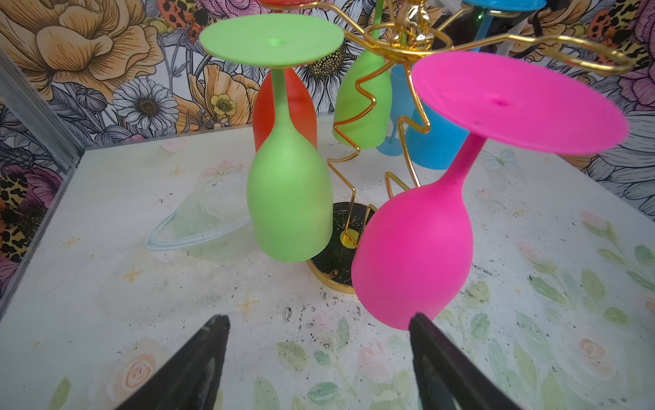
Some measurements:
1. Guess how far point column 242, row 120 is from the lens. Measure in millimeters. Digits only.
642
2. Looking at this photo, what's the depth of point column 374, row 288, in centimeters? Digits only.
17.4
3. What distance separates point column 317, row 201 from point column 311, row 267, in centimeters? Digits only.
20.2
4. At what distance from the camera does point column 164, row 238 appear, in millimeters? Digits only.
392
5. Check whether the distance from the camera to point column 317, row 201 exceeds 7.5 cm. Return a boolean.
True
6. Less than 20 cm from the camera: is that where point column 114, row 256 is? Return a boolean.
False
